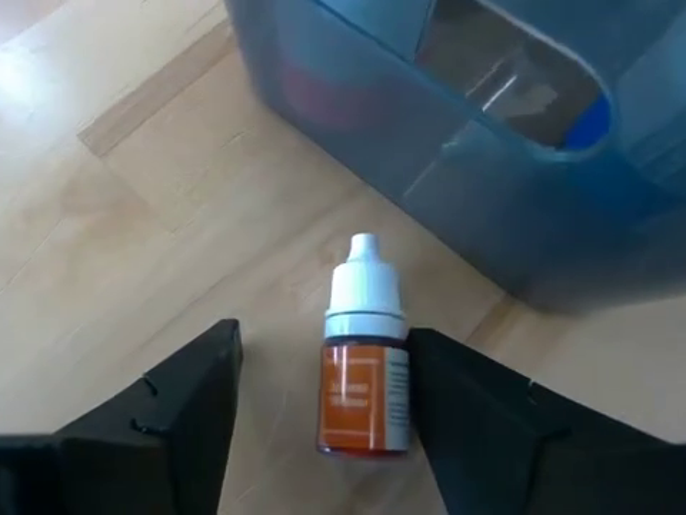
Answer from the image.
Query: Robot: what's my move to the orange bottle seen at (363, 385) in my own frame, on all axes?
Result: Right 0.7 cm / down 0.1 cm / back 1.6 cm.
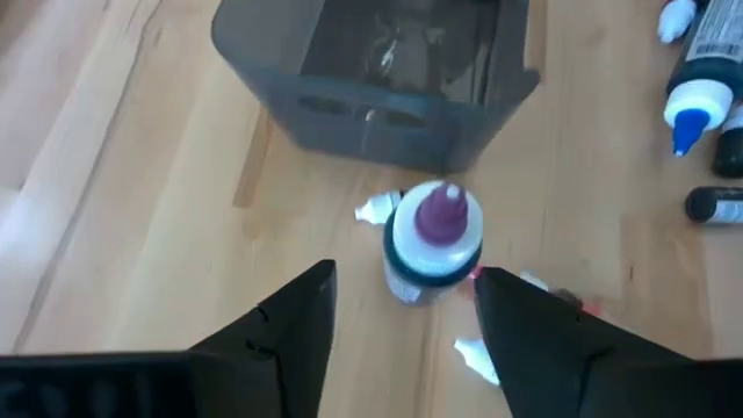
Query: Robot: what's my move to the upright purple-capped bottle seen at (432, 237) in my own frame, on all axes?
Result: Right 0.8 cm / up 0.6 cm / forward 1.5 cm.
